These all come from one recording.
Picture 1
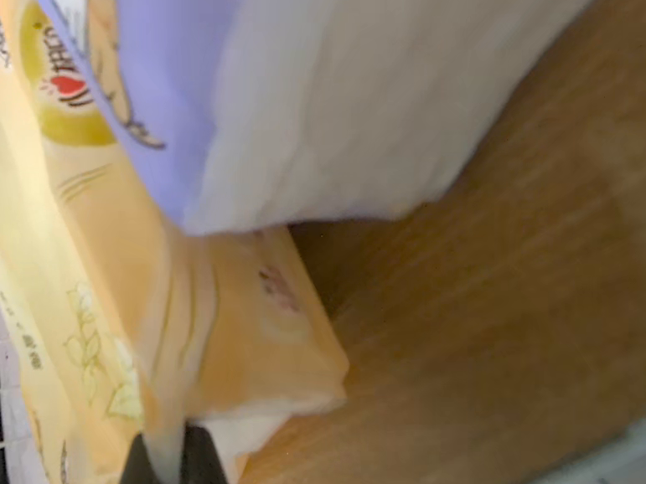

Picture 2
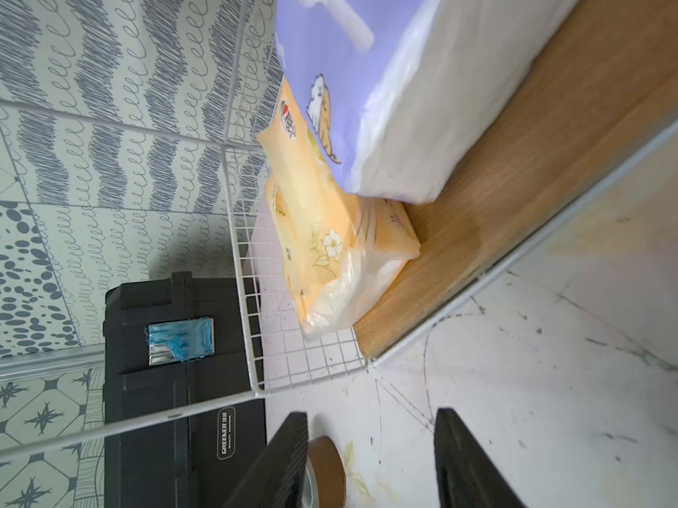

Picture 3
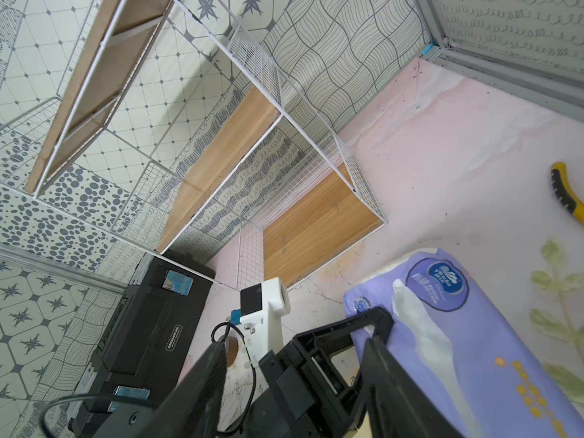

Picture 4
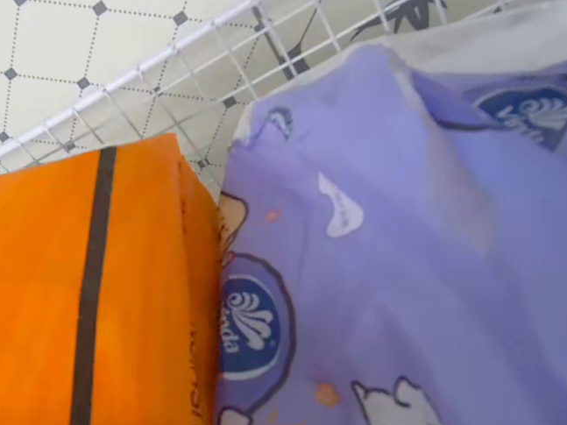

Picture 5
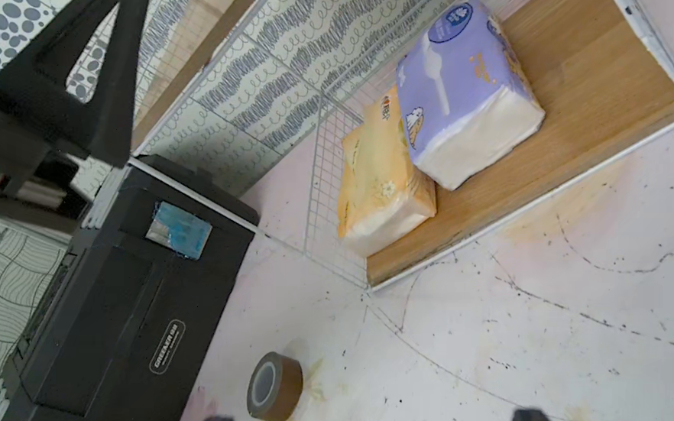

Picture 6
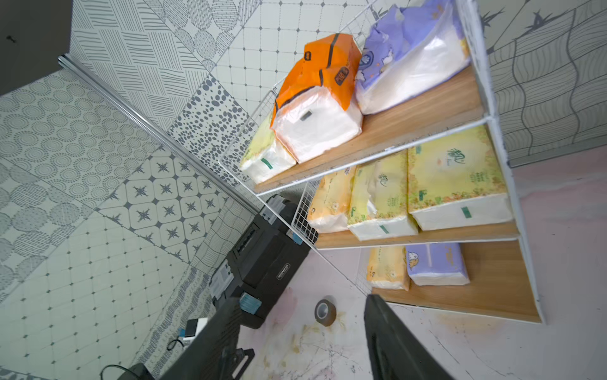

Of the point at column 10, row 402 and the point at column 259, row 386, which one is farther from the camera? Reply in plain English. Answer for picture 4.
That's the point at column 259, row 386.

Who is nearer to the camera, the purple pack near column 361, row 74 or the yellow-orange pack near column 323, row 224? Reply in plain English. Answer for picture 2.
The purple pack, by the look of it.

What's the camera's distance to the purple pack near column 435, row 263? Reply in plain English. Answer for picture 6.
Roughly 42.4cm from the viewpoint.

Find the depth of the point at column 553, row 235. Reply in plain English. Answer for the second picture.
11.0cm from the camera.

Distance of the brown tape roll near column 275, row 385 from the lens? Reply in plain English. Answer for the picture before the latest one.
Somewhere near 50.4cm.

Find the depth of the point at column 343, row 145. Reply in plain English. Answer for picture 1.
Estimated at 6.8cm.

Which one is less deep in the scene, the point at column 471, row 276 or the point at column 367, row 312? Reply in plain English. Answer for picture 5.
It's the point at column 471, row 276.

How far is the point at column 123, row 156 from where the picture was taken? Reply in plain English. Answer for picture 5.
Around 20.5cm.

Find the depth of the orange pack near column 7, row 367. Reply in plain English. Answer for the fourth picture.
I'd estimate 10.1cm.

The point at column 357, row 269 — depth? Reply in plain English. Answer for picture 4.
Close to 13.7cm.

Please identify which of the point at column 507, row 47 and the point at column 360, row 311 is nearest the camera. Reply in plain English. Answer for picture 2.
The point at column 507, row 47 is closest.

